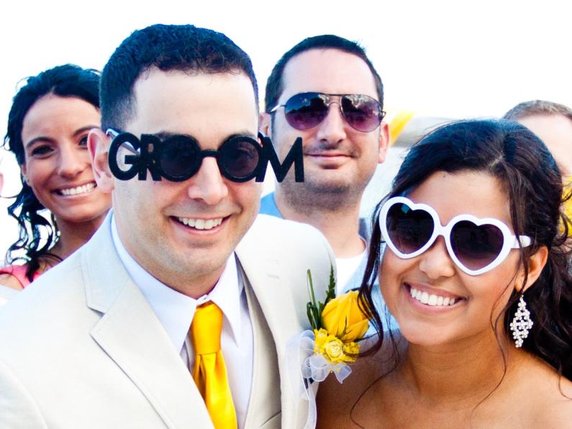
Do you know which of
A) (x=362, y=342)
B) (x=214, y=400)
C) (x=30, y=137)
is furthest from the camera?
(x=30, y=137)

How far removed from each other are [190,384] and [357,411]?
0.87m

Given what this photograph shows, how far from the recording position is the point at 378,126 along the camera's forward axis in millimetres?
4554

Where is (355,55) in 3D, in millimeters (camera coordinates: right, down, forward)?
(467, -1078, 4757)

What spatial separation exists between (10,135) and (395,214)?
2.47 m

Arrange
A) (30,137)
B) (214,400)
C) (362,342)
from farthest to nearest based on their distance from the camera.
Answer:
1. (30,137)
2. (362,342)
3. (214,400)

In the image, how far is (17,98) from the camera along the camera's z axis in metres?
4.10

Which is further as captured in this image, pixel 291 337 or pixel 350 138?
pixel 350 138

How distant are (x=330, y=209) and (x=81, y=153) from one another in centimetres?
159

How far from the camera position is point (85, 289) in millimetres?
2519

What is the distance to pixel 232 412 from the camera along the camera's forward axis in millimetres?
2542

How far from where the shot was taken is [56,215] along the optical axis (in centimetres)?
408

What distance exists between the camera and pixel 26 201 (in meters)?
4.27

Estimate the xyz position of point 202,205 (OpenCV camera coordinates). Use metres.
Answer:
(-0.29, -0.03, 2.49)

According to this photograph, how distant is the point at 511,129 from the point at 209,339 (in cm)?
143

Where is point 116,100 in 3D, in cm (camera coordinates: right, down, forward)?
(-62, -42, 259)

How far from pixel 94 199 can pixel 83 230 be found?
0.25 meters

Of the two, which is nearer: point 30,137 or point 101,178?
point 101,178

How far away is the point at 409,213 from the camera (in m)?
2.67

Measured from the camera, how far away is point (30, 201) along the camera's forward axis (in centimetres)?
426

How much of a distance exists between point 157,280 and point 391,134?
4670mm

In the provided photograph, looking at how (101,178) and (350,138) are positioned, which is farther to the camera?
(350,138)

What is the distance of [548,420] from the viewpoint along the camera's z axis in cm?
259
